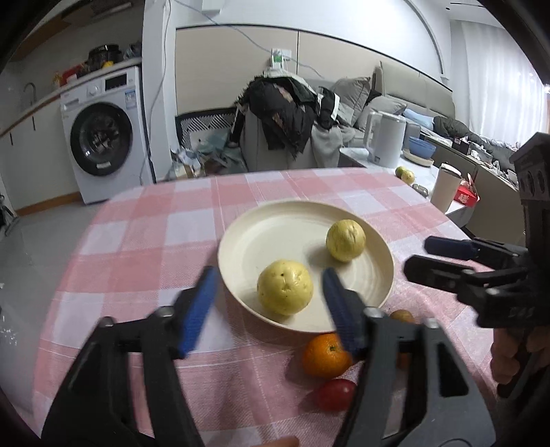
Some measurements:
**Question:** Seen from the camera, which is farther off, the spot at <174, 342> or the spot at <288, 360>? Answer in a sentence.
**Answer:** Between the spot at <174, 342> and the spot at <288, 360>, the one lying at greater depth is the spot at <288, 360>.

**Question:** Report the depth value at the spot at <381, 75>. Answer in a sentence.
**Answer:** By my estimate, the spot at <381, 75> is 137.2 cm from the camera.

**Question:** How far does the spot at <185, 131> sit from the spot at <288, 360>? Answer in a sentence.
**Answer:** The distance separating the spot at <288, 360> and the spot at <185, 131> is roughly 159.5 cm.

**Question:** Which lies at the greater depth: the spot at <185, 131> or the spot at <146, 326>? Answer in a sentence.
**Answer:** Comparing the spot at <146, 326> and the spot at <185, 131>, the more distant object is the spot at <185, 131>.

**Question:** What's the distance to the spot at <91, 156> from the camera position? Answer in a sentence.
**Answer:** The spot at <91, 156> is at a depth of 87.7 cm.

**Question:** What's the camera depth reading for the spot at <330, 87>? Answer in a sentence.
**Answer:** The spot at <330, 87> is at a depth of 148.1 cm.

